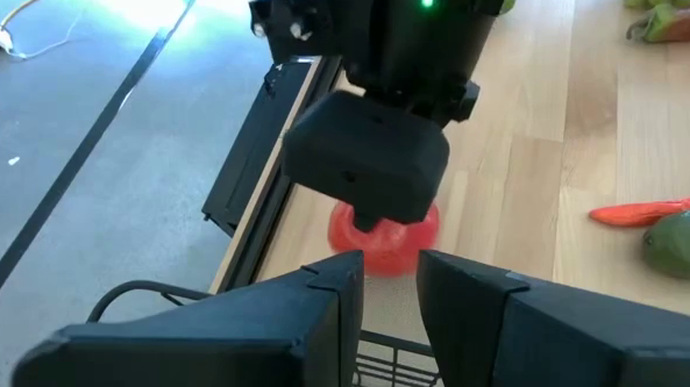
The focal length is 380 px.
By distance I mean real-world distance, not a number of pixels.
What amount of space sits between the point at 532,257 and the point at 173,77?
1.799 meters

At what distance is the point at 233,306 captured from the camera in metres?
0.056

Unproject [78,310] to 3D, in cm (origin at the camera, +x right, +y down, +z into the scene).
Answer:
(-86.7, 38.4, 123.8)

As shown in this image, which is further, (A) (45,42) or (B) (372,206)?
(A) (45,42)

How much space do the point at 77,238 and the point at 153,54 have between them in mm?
953

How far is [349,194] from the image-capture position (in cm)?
15.7

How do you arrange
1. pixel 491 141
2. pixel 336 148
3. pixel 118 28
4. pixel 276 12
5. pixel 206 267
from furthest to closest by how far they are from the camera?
1. pixel 118 28
2. pixel 206 267
3. pixel 491 141
4. pixel 276 12
5. pixel 336 148

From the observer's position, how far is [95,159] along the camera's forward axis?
155.5 centimetres

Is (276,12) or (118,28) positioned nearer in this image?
(276,12)

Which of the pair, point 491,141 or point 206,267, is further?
point 206,267

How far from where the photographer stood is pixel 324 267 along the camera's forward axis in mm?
82

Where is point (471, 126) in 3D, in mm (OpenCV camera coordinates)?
(130, -69, 383)

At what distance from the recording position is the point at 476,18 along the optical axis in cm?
17.2

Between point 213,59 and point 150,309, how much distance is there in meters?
1.136

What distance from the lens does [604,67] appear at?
0.397 m

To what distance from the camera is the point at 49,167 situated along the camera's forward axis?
5.136 ft

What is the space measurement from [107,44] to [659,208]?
2296 mm

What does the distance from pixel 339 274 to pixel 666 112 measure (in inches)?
17.37

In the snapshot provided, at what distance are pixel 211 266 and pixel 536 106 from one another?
3.680 feet

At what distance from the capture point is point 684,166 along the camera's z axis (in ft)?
1.092

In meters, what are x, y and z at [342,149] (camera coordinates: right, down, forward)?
(-0.001, -0.017, 0.149)

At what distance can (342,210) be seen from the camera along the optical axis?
0.309 metres

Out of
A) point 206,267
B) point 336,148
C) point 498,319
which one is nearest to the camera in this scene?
point 498,319
